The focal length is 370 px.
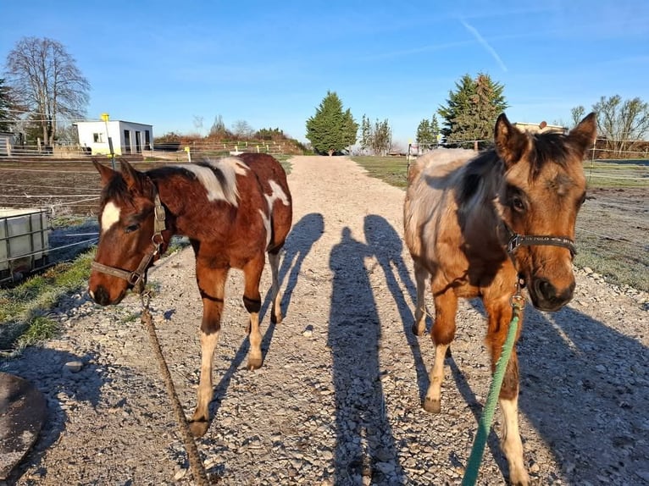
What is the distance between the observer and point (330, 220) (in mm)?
11141

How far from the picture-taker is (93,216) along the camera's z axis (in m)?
10.2

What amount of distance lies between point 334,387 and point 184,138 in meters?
57.0

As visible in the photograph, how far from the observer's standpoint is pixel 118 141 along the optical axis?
3672 centimetres

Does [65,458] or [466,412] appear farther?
[466,412]

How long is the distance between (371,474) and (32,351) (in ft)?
11.6

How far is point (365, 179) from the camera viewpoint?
22.1 m

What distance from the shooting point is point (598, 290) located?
554 centimetres

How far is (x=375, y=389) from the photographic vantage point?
135 inches

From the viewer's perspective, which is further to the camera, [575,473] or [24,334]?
[24,334]

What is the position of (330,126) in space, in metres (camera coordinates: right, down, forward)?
(1.05, -19.28, 61.03)

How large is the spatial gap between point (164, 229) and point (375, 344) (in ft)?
8.77

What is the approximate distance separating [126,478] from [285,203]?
10.5ft

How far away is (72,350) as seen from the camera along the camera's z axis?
3.83 meters

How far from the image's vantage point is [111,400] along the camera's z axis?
124 inches

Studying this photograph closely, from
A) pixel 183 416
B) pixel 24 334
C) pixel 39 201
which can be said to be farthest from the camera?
pixel 39 201

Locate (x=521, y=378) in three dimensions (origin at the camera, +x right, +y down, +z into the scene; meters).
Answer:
(1.89, 1.30, 3.53)

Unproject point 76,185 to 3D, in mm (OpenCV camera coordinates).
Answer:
(-10126, -2337, 15070)

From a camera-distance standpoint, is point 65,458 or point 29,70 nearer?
point 65,458

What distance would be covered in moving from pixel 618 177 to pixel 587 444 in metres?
22.7

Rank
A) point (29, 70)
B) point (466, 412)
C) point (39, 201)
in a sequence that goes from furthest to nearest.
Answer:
point (29, 70) → point (39, 201) → point (466, 412)

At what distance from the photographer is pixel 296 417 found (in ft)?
10.1

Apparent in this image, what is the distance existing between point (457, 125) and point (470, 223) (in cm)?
4189
